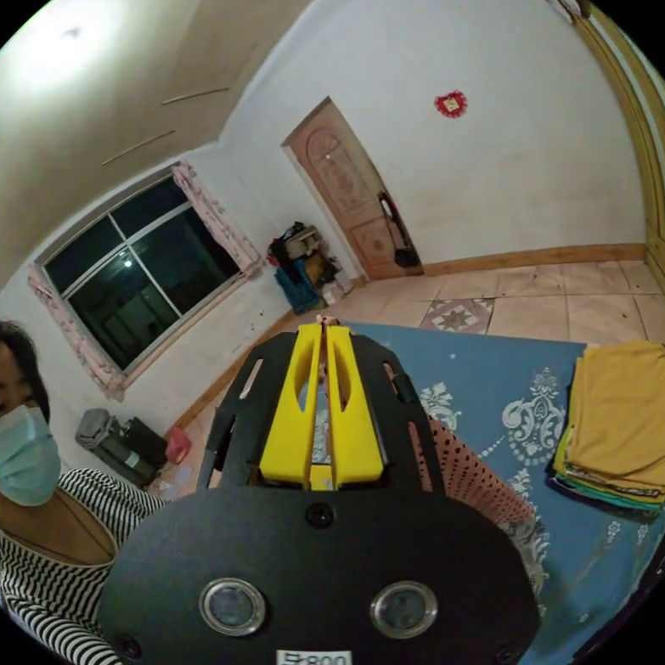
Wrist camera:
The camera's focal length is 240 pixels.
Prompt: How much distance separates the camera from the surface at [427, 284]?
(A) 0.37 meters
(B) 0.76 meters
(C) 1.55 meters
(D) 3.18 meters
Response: (D) 3.18 meters

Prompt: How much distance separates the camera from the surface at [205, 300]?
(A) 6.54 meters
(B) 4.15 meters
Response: (B) 4.15 meters

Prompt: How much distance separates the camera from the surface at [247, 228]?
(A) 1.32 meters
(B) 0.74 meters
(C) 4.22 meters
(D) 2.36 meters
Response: (C) 4.22 meters

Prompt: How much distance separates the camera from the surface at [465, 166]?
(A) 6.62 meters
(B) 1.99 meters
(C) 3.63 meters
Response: (B) 1.99 meters

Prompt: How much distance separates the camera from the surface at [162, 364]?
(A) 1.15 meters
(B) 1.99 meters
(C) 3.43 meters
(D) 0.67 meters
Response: (C) 3.43 meters

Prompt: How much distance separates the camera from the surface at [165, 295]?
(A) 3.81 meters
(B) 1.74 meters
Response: (A) 3.81 meters

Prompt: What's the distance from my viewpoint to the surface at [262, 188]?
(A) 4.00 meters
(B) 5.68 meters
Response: (A) 4.00 meters

